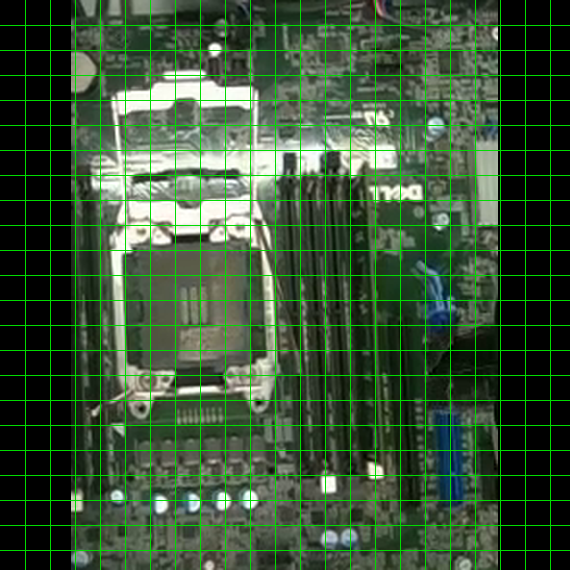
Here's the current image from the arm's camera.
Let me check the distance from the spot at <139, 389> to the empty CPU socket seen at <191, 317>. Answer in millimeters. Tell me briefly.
Straight line: 41mm.
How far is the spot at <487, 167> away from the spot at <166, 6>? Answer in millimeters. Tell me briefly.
Estimated: 175mm.
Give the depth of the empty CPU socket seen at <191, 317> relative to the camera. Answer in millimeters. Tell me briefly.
Looks like 357mm.
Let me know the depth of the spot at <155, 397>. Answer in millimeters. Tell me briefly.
Somewhere near 349mm.
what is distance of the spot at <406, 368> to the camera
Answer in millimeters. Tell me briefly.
It's about 364mm away.
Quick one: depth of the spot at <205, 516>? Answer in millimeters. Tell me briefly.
Approximately 342mm.
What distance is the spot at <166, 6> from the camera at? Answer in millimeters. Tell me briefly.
The spot at <166, 6> sits about 395mm away.
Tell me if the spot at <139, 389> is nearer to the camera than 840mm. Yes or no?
Yes.
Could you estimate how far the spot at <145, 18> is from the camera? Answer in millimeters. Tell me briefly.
386mm.
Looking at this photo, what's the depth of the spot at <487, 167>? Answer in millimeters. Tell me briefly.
385mm or so.
